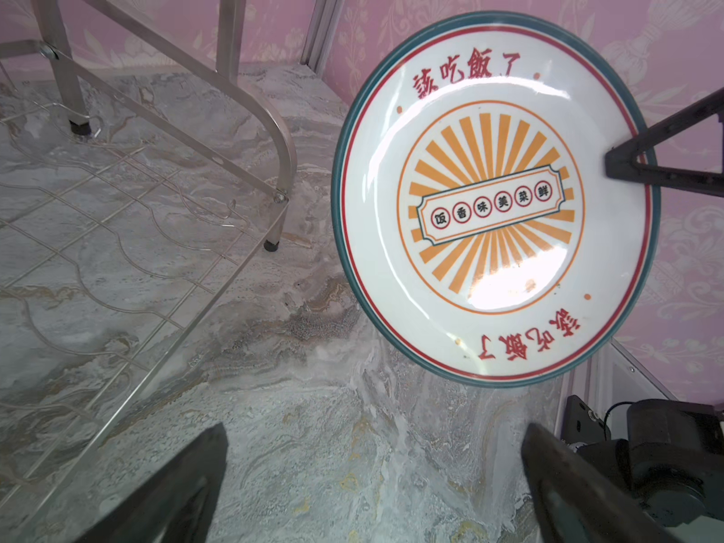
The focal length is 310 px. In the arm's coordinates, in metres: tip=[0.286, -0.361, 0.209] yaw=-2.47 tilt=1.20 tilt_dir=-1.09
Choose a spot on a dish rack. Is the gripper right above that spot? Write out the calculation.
Dish rack: at (74, 198)
Spot straight below the gripper: (260, 494)
Gap right in the image ~ -0.221 m
Gap up in the image ~ 0.210 m
Image right, in the arm's axes = (cos(yaw), sin(yaw)) = (cos(-2.47), sin(-2.47)) = (-0.783, -0.622)
Image up, in the arm's axes = (-sin(yaw), cos(yaw)) = (0.622, -0.783)
Move = gap right * image right + gap up * image up = -0.221 * (-0.783, -0.622) + 0.210 * (0.622, -0.783) = (0.304, -0.027) m
Goal = tip + move = (0.286, -0.361) + (0.304, -0.027) = (0.590, -0.388) m
Distance to move = sqrt(0.304**2 + (-0.027)**2) = 0.305 m
Lined up (within 0.02 m)? 0.305 >= 0.02, so no
